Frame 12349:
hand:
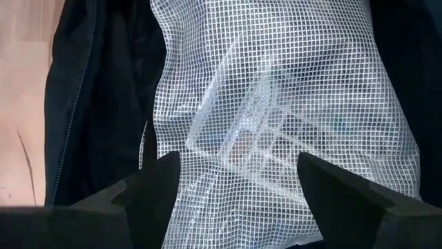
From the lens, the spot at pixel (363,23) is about one hundred sixty-three millimetres away.
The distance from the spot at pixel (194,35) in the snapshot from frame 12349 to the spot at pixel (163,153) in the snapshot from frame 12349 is eighty-nine millimetres.
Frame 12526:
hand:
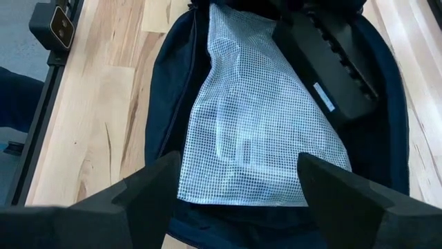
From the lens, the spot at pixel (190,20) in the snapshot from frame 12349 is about one hundred sixty millimetres away.
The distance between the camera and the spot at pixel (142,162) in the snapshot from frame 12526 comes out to two hundred eighty-nine millimetres.
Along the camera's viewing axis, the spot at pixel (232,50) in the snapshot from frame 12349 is one hundred fifty-three millimetres out.
